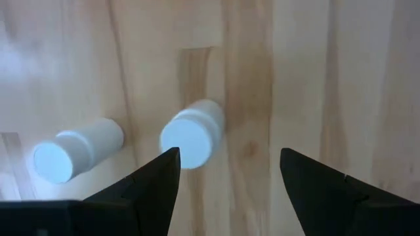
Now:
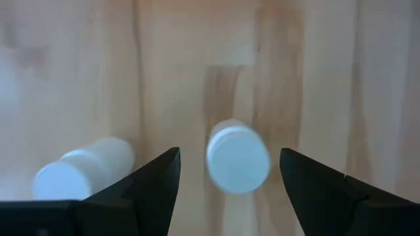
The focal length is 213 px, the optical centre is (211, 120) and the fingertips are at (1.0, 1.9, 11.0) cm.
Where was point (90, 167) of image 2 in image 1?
[75, 149]
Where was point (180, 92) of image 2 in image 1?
[156, 75]
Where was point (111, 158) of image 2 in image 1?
[97, 139]
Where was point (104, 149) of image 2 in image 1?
[91, 131]
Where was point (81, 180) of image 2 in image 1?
[67, 162]
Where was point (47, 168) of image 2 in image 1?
[40, 147]
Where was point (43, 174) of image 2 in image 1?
[36, 153]
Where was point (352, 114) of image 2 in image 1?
[326, 90]
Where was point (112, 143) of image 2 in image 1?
[100, 124]
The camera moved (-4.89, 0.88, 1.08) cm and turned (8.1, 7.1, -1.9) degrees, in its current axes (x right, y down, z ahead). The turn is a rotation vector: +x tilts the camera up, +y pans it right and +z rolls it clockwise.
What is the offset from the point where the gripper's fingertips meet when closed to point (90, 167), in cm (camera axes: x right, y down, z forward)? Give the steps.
In image 1: (75, 149)
Lens distortion: small
Corrected for the turn = (75, 149) rotated by (-8.1, -7.1, 1.9) degrees = (28, 179)
Disparity in x = 28 − 90 = -62 px
Pixels from centre = 28 − 211 = -183 px
Depth = (focal length × move right − pixels from centre × move ahead) ÷ disparity = (213 × (-4.89) − (-183) × 1.08) ÷ (-62) = (-1041.57 − (-197.64)) ÷ (-62) = -843.93 ÷ (-62) = 13.6 cm
Right of the camera = (x − centre x) × depth ÷ focal length = (90 − 211) × 13.6 ÷ 213 = -7.7 cm
Down from the camera = (y − centre y) × depth ÷ focal length = (167 − 120) × 13.6 ÷ 213 = 3.0 cm
From the fingertips = (right, down, depth) − fingertips = (-7.7, 3.0, 13.6) − (1.0, 1.9, 11.0) = (-8.7, 1.1, 2.6) cm
Between the fingers? no
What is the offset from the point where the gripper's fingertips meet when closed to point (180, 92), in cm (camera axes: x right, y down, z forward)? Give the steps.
In image 1: (156, 75)
Lens distortion: small
Corrected for the turn = (156, 75) rotated by (-8.1, -7.1, 1.9) degrees = (129, 102)
Disparity in x = 129 − 180 = -51 px
Pixels from centre = 129 − 211 = -82 px
Depth = (focal length × move right − pixels from centre × move ahead) ÷ disparity = (213 × (-4.89) − (-82) × 1.08) ÷ (-51) = (-1041.57 − (-88.56)) ÷ (-51) = -953.01 ÷ (-51) = 18.7 cm
Right of the camera = (x − centre x) × depth ÷ focal length = (180 − 211) × 18.7 ÷ 213 = -2.7 cm
Down from the camera = (y − centre y) × depth ÷ focal length = (92 − 120) × 18.7 ÷ 213 = -2.5 cm
From the fingertips = (right, down, depth) − fingertips = (-2.7, -2.5, 18.7) − (1.0, 1.9, 11.0) = (-3.7, -4.4, 7.7) cm
Between the fingers? no
